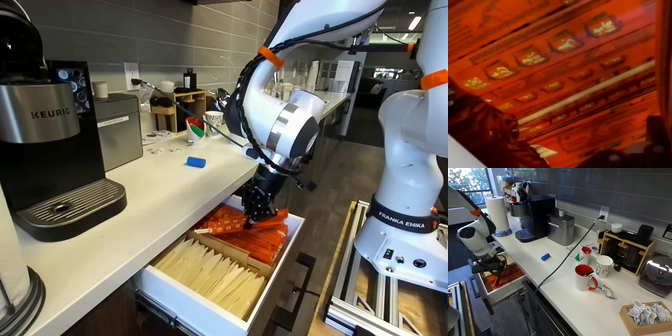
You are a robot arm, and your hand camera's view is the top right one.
Relative to the camera, the packets at x=565, y=41 sit at a depth of 19.4 cm.
From the camera's viewpoint, the closer of the point at x=598, y=127 and the point at x=449, y=144 is the point at x=449, y=144.
From the lens, the point at x=560, y=155 is about 27.1 cm away.
The nearer to the camera, of the point at x=614, y=154 and the point at x=668, y=118, is the point at x=614, y=154.
From the look of it, the point at x=635, y=131 is 23.2 cm from the camera.
The point at x=502, y=75 appears at a camera distance of 22.7 cm.
Going straight from the packets at x=565, y=41 to the point at x=560, y=155 covers 11.8 cm.
